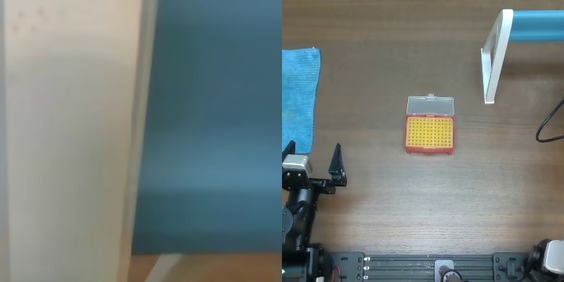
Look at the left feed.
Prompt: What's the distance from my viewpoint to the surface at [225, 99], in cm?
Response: 7.6 cm

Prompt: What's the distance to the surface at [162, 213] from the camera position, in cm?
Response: 7.9 cm

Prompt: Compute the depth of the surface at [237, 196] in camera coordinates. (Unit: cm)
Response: 8.1 cm

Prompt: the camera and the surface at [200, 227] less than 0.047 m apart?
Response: no

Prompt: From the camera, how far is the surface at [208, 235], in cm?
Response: 8.2 cm

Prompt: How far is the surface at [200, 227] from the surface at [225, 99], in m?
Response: 0.024 m

